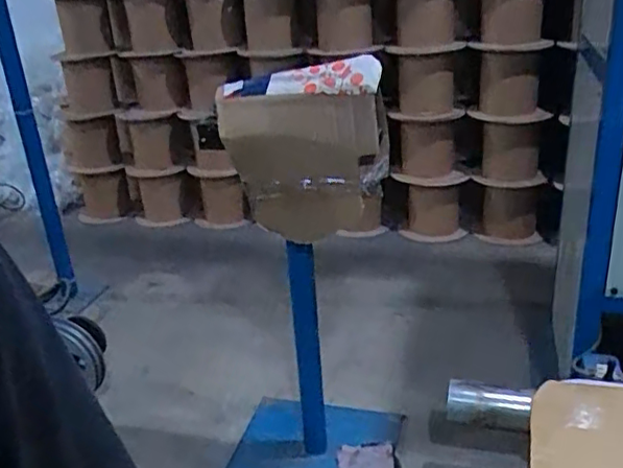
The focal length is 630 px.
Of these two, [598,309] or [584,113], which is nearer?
[598,309]

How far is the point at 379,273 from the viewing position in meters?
2.73

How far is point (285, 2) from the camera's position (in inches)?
97.89

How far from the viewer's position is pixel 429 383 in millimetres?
2110

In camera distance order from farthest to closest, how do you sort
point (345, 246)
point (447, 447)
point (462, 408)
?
point (345, 246), point (447, 447), point (462, 408)

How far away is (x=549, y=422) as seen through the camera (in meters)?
0.80

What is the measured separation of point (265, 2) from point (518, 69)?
1101 mm

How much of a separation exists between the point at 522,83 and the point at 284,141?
1607 millimetres

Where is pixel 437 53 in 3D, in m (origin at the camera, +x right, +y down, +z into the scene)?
(0.537, -0.766, 2.667)

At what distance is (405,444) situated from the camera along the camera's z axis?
6.171 feet

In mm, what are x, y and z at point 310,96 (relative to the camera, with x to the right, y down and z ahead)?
(-2, -276, 1259)

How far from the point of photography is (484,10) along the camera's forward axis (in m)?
2.48

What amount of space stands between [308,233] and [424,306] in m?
1.20

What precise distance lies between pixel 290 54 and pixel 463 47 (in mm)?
722

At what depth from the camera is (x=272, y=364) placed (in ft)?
7.52

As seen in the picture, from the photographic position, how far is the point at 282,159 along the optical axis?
4.315 ft

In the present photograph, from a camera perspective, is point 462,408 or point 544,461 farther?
point 462,408

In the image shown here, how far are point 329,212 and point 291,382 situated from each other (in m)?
0.99

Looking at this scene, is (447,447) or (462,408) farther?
(447,447)

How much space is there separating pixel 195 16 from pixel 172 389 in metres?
1.53

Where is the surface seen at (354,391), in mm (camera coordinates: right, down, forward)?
(145, 533, 2126)

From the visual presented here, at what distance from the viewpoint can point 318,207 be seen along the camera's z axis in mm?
1363

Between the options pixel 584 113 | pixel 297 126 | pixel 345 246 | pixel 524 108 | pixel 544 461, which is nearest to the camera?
pixel 544 461
